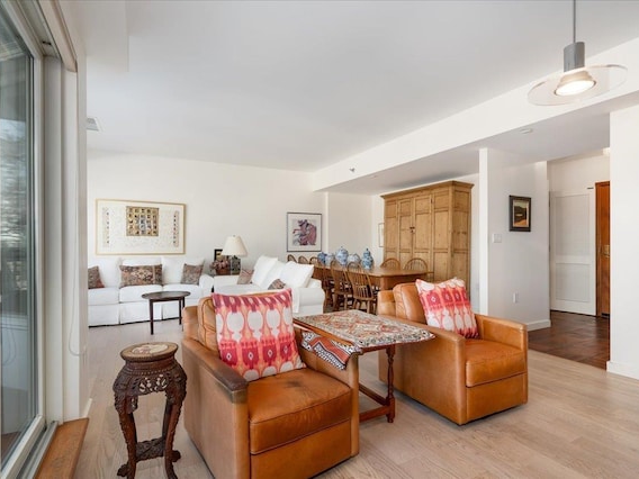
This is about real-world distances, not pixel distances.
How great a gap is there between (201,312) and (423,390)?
155 cm

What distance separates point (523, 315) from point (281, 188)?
15.1 feet

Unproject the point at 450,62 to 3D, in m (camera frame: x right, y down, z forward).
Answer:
(1.06, -1.44, 2.85)

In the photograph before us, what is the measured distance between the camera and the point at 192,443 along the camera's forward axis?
6.48ft

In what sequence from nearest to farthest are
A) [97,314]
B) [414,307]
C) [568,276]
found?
[414,307], [97,314], [568,276]

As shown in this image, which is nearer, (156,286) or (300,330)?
(300,330)

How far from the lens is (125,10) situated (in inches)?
80.2

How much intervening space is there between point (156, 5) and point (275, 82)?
1195 millimetres

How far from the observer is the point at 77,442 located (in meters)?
1.74

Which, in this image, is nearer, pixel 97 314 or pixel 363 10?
pixel 363 10

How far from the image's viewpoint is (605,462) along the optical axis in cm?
184

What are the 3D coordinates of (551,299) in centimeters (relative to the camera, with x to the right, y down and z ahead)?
(412, 107, 625)

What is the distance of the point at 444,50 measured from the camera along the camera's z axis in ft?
8.76

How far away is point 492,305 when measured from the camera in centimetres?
410

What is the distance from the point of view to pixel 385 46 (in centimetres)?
262

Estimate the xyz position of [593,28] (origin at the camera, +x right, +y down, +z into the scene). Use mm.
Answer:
(1896, -1462, 2446)

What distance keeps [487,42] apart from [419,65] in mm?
521

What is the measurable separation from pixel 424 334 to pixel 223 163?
17.2 feet

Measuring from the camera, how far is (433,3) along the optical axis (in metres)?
2.17

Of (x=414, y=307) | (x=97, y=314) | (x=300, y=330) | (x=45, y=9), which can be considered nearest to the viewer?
(x=45, y=9)

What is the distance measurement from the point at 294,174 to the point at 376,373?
482 centimetres

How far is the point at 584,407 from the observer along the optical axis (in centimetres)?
244

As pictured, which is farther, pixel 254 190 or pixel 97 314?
pixel 254 190
